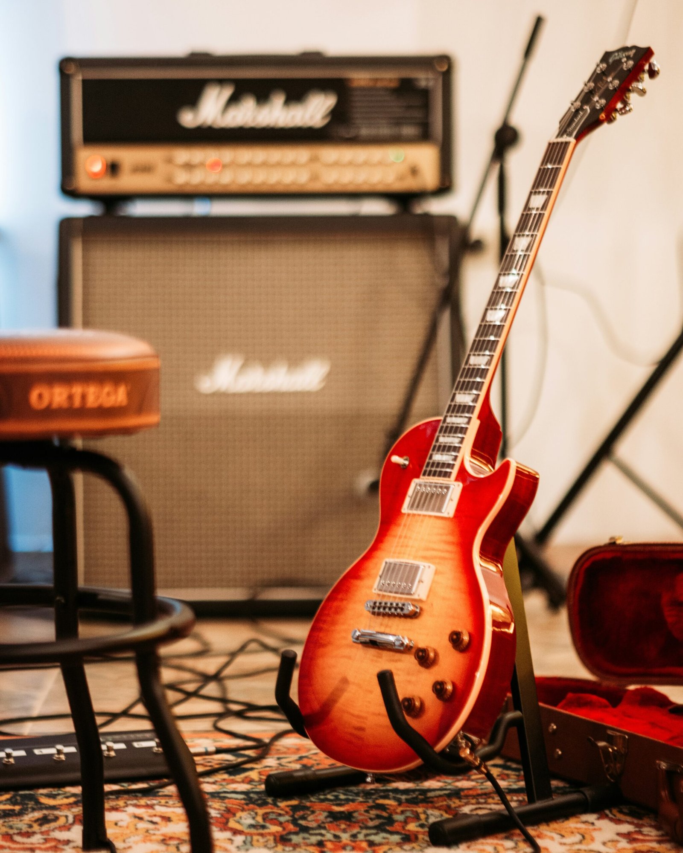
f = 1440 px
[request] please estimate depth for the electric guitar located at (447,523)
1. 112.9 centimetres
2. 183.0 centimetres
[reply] 2. 183.0 centimetres
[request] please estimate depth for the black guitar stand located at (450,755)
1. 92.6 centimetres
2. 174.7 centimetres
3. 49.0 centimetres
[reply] 2. 174.7 centimetres
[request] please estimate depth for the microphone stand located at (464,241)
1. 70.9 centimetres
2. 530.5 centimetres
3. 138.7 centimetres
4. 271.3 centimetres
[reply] 4. 271.3 centimetres
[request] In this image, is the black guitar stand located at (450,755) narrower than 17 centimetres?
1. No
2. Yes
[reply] 1. No
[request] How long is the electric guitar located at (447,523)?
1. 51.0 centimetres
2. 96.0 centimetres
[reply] 2. 96.0 centimetres
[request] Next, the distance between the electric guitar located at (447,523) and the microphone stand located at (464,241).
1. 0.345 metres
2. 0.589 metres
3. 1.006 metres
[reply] 3. 1.006 metres
